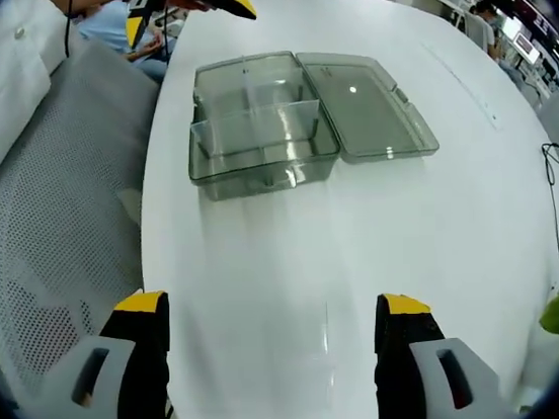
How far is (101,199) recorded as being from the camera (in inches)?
6.51

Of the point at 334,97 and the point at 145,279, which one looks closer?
the point at 145,279

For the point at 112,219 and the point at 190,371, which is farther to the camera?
the point at 112,219

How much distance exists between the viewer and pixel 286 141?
0.675 feet

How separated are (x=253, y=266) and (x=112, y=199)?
166mm

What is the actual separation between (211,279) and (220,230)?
0.043m

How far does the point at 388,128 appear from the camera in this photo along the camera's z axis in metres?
0.185

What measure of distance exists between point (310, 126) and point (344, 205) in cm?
8.0

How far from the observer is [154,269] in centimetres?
16.6

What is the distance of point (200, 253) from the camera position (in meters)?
0.171

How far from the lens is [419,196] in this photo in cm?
18.1

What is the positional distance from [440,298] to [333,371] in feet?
0.380

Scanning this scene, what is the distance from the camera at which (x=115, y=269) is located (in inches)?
6.04

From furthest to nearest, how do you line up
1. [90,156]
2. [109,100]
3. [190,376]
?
1. [109,100]
2. [90,156]
3. [190,376]

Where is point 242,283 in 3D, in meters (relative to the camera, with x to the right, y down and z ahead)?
(-0.029, 0.059, 0.162)

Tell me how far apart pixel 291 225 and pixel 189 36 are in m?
0.474

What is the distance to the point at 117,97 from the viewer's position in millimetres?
199

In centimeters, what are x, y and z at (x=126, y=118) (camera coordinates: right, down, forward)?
(-20.5, -12.0, 21.4)

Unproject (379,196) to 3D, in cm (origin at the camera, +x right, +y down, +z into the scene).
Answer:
(9.2, -1.1, 18.3)

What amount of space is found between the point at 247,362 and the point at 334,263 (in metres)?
0.108

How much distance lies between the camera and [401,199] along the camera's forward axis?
0.593 feet

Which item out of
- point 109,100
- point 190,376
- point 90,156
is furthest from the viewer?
point 109,100

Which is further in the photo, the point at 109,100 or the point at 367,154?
the point at 109,100
